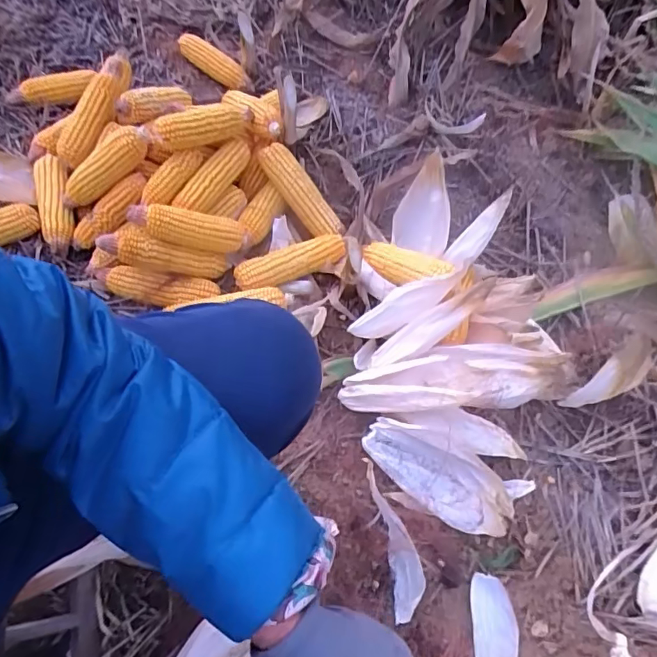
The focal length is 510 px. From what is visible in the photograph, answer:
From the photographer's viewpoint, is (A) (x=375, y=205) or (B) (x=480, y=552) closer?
(B) (x=480, y=552)

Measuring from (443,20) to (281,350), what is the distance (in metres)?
1.167

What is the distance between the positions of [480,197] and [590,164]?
10.91 inches

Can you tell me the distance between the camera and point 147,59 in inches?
48.25

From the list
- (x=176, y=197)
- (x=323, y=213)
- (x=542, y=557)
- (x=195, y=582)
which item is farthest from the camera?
(x=323, y=213)

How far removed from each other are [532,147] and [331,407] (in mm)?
698

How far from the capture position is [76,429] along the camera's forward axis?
0.286 metres

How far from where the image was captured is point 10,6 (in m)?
1.252

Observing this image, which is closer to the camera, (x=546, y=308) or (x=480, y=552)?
(x=480, y=552)

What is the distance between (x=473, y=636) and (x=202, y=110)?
876 millimetres

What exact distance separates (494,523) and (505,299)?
0.329 metres

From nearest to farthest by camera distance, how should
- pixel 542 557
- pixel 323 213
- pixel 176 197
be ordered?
pixel 542 557
pixel 176 197
pixel 323 213

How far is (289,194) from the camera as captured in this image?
0.943 metres

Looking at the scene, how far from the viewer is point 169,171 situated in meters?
0.851

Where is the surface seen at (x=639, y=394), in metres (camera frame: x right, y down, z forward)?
(0.451, 0.095, 0.756)

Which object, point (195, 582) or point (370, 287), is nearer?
point (195, 582)

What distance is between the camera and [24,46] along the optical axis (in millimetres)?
1133

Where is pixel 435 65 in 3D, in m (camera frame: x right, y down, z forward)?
(0.230, -0.567, 1.111)

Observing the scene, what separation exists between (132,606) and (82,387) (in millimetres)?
470

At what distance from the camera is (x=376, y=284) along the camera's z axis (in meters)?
0.849

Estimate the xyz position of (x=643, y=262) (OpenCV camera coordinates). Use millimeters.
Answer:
(543, -114, 901)

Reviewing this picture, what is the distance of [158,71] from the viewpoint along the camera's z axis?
1214mm

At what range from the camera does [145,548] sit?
0.290 meters
